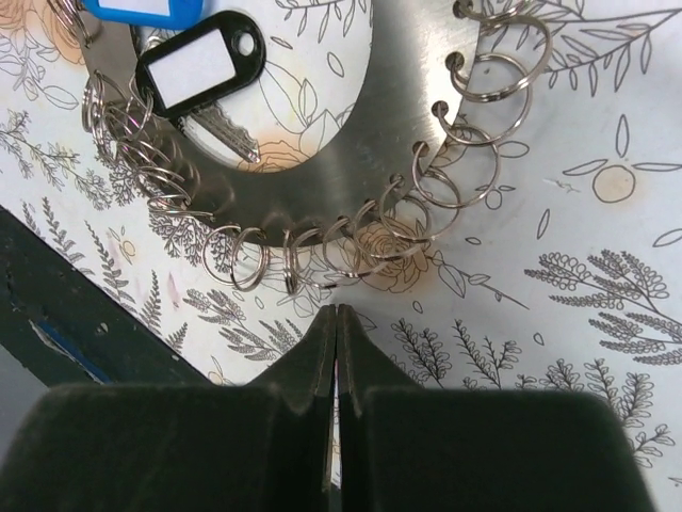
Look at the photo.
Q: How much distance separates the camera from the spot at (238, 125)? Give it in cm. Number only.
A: 14.1
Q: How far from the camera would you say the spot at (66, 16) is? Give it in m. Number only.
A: 0.154
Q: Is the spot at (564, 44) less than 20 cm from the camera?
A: Yes
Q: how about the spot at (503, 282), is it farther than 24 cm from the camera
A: No
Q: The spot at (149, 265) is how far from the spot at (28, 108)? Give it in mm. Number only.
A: 87
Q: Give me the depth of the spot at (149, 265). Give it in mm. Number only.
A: 190
